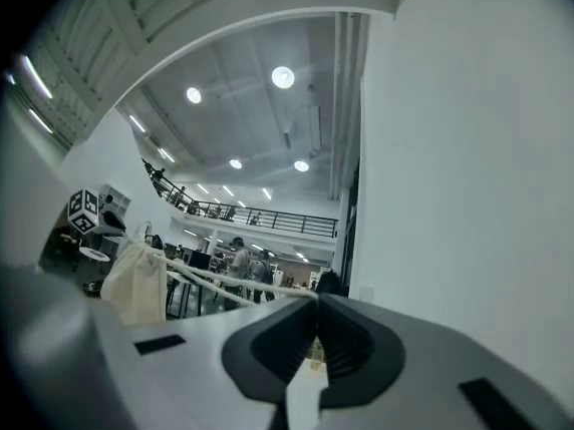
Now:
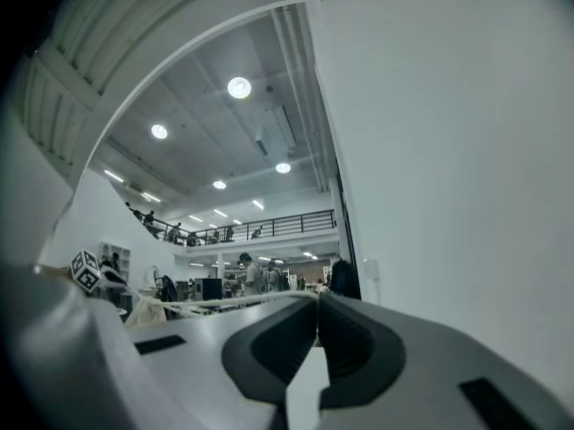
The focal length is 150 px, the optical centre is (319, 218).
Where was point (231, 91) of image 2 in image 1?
[274, 78]
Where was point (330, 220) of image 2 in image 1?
[332, 229]
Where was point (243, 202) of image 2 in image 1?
[253, 187]
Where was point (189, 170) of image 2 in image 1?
[210, 141]
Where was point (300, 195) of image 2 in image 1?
[309, 197]
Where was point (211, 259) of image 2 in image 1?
[205, 232]
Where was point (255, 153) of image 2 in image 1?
[279, 144]
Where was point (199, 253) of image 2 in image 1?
[196, 222]
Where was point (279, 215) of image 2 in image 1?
[284, 209]
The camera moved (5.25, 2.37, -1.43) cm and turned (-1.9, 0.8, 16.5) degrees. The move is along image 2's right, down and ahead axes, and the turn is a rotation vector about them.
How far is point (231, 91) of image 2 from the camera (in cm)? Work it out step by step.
Match in image 1: (274, 78)
Lens distortion: too large to triangulate
Depth ~ 275.8 cm
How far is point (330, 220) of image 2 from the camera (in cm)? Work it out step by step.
Match in image 1: (332, 229)
Lens distortion: small
Without the rotation = (332, 229) rotated by (1.9, -0.8, -16.5) degrees = (332, 220)
Disparity in x = 332 - 330 = 2 px, too small to triangulate
Depth ~ 685.3 cm
